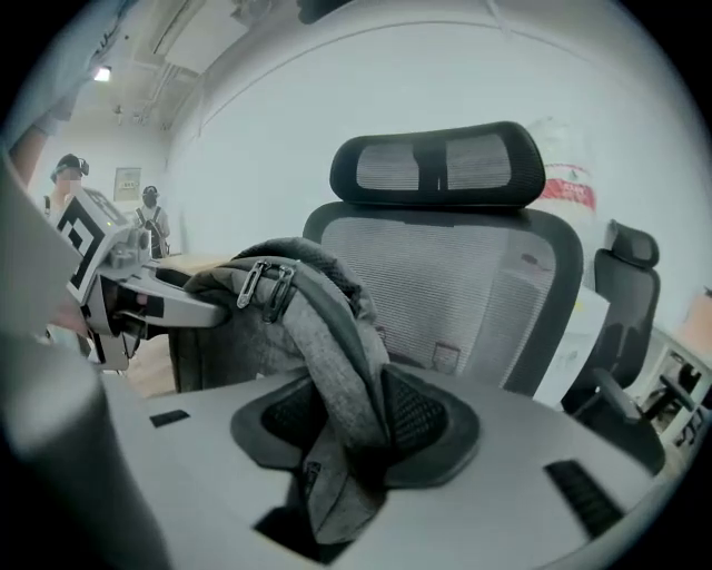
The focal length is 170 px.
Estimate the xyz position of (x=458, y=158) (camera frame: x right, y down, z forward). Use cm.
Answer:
(16.8, -20.6, 21.2)

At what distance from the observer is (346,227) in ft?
1.09

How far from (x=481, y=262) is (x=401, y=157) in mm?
229

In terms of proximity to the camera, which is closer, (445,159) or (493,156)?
(493,156)

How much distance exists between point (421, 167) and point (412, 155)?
32mm

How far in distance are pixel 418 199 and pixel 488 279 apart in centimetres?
17.2

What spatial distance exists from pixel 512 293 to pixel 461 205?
15.5 centimetres

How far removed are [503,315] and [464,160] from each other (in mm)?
249

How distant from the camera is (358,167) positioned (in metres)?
0.28

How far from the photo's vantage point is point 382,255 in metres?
0.30

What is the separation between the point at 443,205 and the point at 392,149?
146mm

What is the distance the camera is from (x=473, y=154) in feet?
0.64

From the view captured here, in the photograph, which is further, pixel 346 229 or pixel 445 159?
pixel 346 229

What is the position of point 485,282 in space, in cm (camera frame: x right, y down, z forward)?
(19.3, -0.3, 21.5)

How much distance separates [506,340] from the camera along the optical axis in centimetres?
19.3

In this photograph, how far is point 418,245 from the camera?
267 millimetres

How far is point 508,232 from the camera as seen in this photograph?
195 millimetres

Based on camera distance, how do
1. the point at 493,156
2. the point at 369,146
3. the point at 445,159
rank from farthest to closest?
the point at 369,146 > the point at 445,159 > the point at 493,156

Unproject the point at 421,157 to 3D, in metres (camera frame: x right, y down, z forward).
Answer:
(0.115, -0.225, 0.246)

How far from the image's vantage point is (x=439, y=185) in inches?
9.35

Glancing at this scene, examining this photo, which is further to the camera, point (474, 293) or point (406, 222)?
point (406, 222)

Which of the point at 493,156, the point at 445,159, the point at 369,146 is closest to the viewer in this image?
the point at 493,156

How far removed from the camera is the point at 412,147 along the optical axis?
9.84 inches
